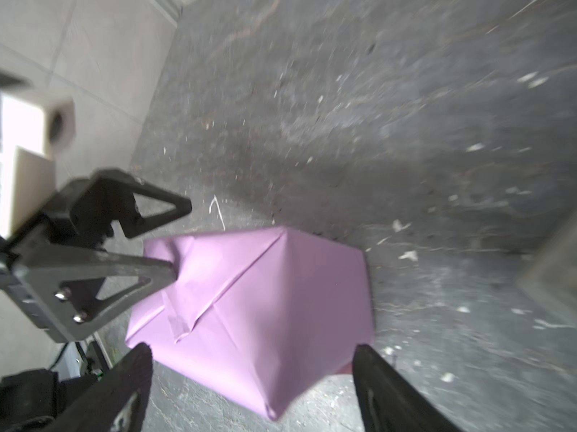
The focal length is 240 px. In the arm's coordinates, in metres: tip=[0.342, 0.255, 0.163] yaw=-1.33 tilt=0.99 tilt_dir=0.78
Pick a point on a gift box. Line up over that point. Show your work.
Gift box: pixel (260, 323)
Going straight down, the gripper lands at: (273, 348)
Error right in the picture ≈ -0.007 m
Error up in the picture ≈ 0.010 m
Picture right, in the arm's axes = (cos(yaw), sin(yaw)) = (cos(-1.33), sin(-1.33)) = (0.238, -0.971)
Picture up, in the arm's axes = (-sin(yaw), cos(yaw)) = (0.971, 0.238)
Move = error right × picture right + error up × picture up = -0.007 × (0.238, -0.971) + 0.010 × (0.971, 0.238) = (0.008, 0.009) m
New position = tip + move = (0.342, 0.255) + (0.008, 0.009) = (0.350, 0.264) m
Distance to move = √(0.008² + 0.009²) = 0.012 m
Lined up before moving (within 0.02 m)? 0.012 < 0.02, so yes
